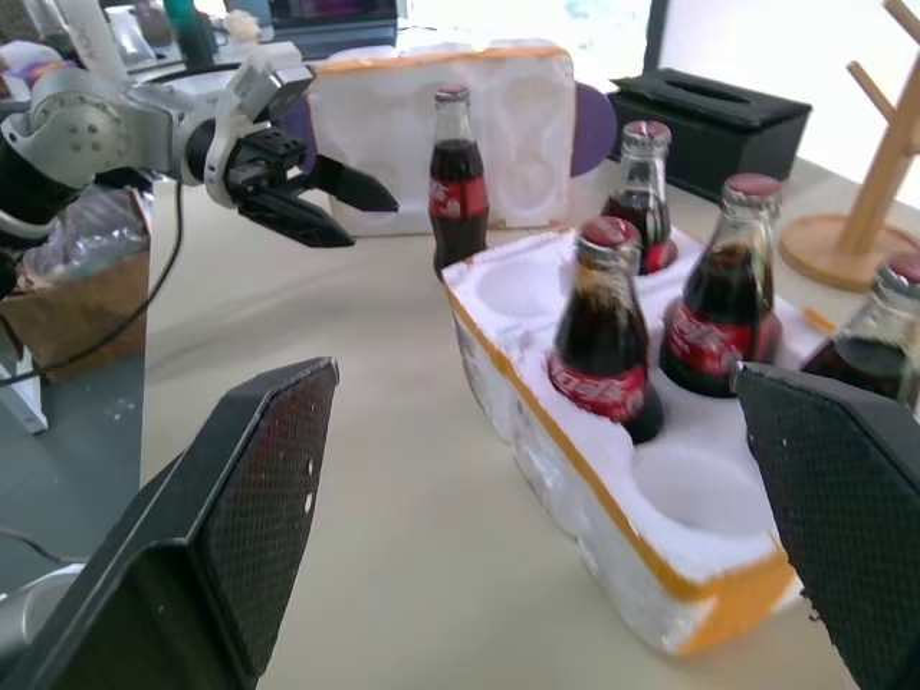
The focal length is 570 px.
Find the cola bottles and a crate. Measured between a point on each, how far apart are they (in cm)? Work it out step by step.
Cola bottles: at (603, 354), depth ≈ 27.3 cm
Crate: at (617, 503), depth ≈ 23.6 cm
Offset in the image plane ≈ 6.2 cm
Depth offset = 27.3 - 23.6 = 3.7 cm
Straight-line distance = √(offset in the image plane² + depth offset²) = √(6.2² + 3.7²) = 7.2 cm
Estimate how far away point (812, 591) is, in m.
0.078
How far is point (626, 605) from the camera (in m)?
0.273
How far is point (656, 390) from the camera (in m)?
0.320
